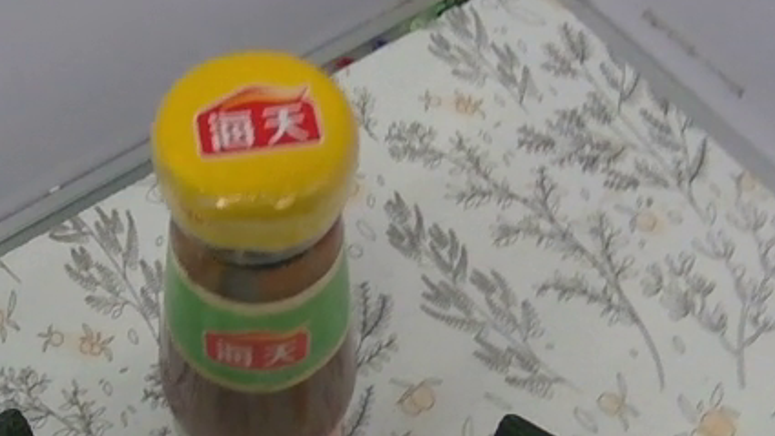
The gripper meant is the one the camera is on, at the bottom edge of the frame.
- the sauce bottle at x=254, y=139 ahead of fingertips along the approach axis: 0.02 m
